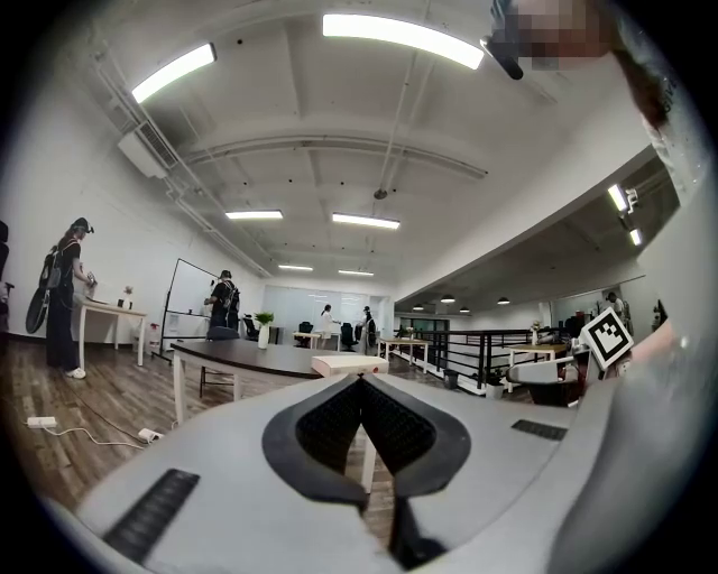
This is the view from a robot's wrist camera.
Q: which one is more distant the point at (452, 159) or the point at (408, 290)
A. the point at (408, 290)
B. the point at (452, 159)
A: A
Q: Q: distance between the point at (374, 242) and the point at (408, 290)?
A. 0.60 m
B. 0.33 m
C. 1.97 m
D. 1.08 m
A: C
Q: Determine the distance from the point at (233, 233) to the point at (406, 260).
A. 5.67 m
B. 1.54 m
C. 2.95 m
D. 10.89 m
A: A
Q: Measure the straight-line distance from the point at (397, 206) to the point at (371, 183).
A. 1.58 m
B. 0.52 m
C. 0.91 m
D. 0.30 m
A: C
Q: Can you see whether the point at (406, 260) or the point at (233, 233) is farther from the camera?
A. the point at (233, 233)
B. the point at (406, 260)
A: B
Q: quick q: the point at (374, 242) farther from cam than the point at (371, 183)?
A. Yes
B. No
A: A
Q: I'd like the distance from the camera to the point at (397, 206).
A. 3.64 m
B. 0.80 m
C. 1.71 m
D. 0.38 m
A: A
